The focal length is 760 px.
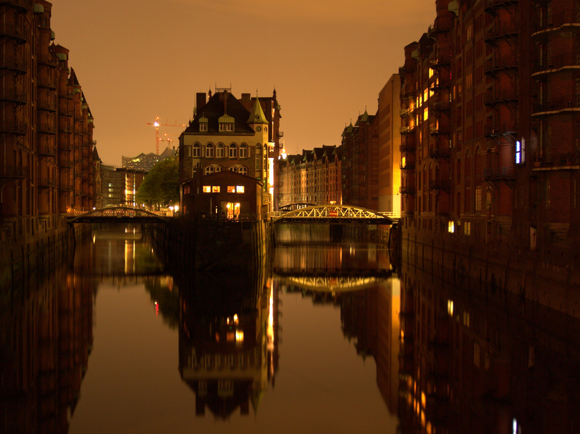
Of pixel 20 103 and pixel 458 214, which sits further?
pixel 458 214

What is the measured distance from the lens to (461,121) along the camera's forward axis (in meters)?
57.1

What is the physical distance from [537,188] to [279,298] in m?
15.6

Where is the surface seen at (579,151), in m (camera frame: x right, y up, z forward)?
(13.02, 2.99, 36.33)

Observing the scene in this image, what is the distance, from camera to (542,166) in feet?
126

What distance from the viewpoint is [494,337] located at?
30967 millimetres

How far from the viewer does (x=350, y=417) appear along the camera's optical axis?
20.5 meters

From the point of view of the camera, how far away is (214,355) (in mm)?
29176

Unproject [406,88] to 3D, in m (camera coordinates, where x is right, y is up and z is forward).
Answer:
(11.72, 13.12, 79.30)

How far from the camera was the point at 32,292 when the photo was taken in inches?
1702

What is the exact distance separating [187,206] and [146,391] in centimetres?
5139

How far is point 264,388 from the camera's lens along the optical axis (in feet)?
78.4

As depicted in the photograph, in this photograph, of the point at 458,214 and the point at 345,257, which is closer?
the point at 458,214

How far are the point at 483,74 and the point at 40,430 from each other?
40.4 m

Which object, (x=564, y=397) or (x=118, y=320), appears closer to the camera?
(x=564, y=397)

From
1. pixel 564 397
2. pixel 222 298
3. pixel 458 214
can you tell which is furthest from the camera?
pixel 458 214

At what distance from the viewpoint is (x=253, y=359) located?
2840cm

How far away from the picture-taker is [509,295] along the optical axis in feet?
129

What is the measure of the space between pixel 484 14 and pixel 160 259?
135ft

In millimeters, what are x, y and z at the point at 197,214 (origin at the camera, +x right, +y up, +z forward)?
(-7140, 223, 57970)

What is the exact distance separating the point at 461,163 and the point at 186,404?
1520 inches

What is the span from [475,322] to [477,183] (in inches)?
702

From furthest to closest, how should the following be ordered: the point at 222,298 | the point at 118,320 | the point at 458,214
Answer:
the point at 458,214 > the point at 222,298 > the point at 118,320
